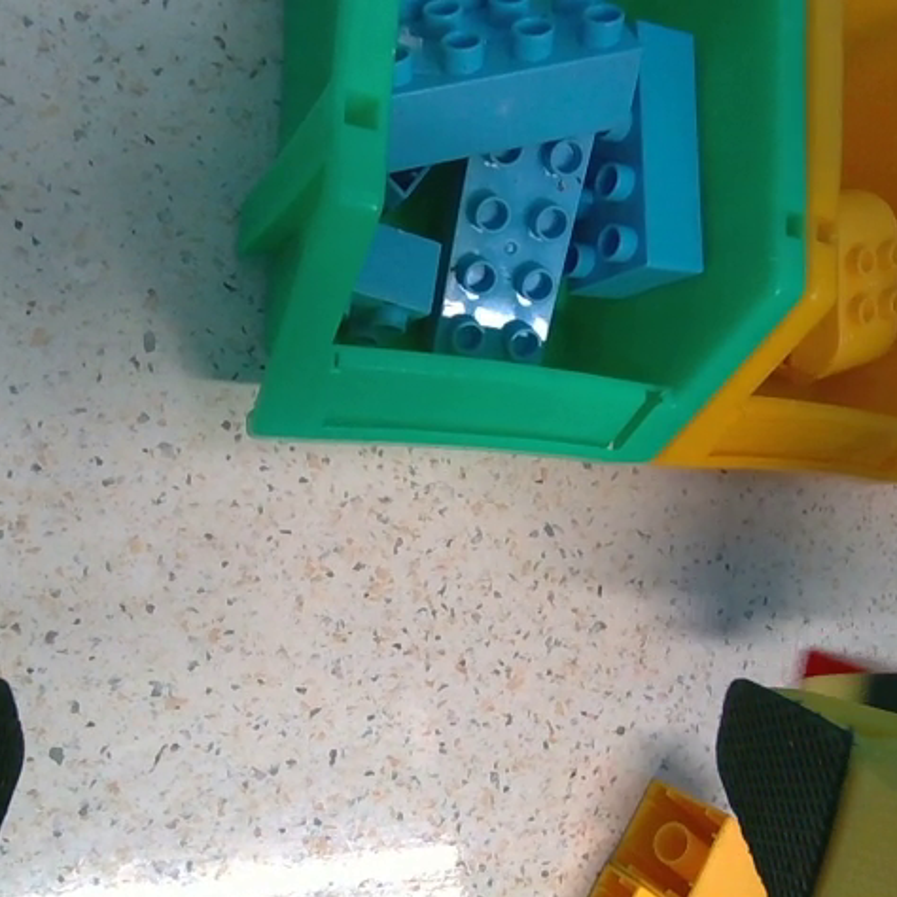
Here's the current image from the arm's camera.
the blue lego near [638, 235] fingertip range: 14.5 cm
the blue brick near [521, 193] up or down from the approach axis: up
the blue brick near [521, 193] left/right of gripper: right
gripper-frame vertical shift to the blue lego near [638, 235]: up by 3.8 cm
